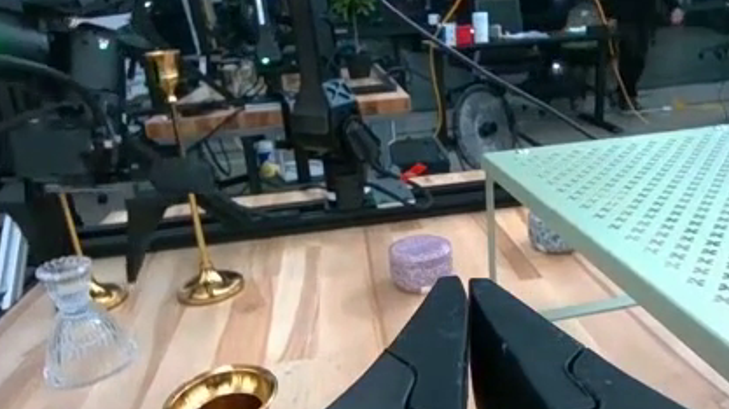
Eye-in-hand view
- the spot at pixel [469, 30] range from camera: 384.7 centimeters
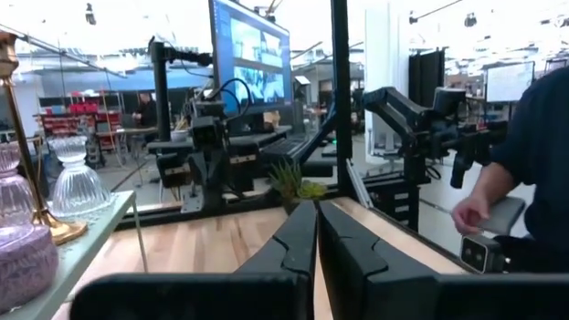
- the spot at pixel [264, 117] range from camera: 101.4 centimeters
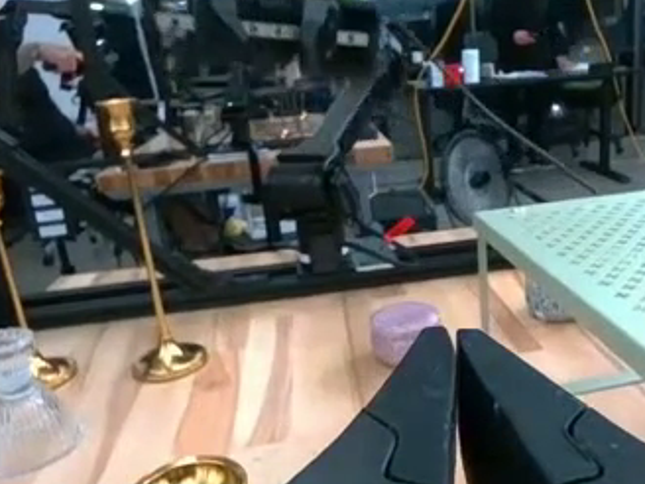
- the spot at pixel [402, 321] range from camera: 53.6 centimeters
